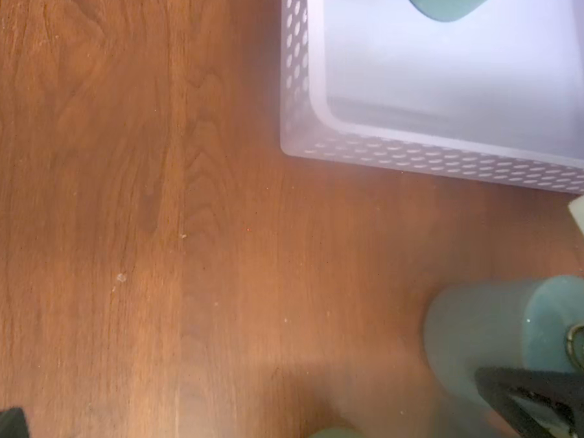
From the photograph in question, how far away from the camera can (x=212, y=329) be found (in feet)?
0.914

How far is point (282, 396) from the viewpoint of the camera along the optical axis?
0.293m

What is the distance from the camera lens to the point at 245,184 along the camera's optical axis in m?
0.297

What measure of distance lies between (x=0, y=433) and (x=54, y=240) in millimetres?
193

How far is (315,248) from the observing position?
1.028 ft

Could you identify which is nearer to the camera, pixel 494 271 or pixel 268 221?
pixel 268 221

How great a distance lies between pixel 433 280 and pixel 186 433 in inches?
7.90

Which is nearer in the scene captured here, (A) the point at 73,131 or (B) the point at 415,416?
(A) the point at 73,131

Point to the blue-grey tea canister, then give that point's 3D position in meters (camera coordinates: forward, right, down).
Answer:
[515, 333], at (0.263, 0.119, 0.056)

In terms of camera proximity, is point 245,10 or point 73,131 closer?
point 73,131

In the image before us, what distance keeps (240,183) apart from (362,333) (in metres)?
0.129

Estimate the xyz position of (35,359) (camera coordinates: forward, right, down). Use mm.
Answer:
(237, -145, 74)

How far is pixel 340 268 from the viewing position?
31.9 cm

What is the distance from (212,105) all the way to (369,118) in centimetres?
12.5

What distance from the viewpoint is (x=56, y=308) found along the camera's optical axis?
24.3 centimetres

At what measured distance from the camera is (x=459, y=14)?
37.6 cm

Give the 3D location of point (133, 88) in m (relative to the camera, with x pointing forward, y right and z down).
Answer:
(0.272, -0.106, -0.081)

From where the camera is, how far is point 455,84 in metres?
0.379
